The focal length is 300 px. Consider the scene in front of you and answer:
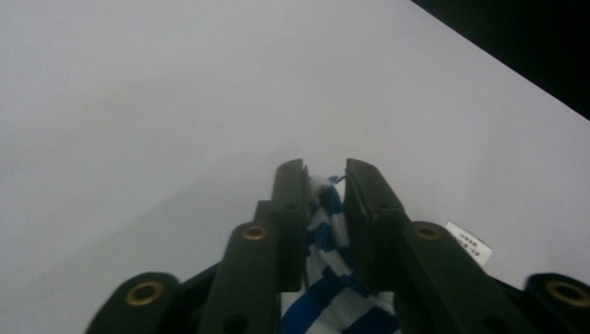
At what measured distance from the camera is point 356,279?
0.09 meters

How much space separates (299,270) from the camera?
2.93 inches

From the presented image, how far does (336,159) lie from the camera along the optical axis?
6.60 inches

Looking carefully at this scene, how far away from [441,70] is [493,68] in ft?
0.27

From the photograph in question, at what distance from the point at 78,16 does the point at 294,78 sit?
0.13m

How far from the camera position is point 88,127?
131 mm

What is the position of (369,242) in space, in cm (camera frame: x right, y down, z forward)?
(1.9, 1.9, 7.7)

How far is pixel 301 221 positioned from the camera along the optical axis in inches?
2.97

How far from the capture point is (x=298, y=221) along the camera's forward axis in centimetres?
7.5

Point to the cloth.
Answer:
(327, 223)

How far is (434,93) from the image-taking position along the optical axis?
0.799 ft

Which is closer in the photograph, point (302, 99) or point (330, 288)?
point (330, 288)

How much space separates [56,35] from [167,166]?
0.10 meters

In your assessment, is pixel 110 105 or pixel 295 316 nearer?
pixel 295 316

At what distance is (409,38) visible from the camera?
0.29m

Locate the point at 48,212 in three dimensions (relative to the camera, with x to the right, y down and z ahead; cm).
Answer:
(-8.9, 1.6, 10.7)

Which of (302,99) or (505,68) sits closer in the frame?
(302,99)

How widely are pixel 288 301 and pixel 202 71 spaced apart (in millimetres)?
135
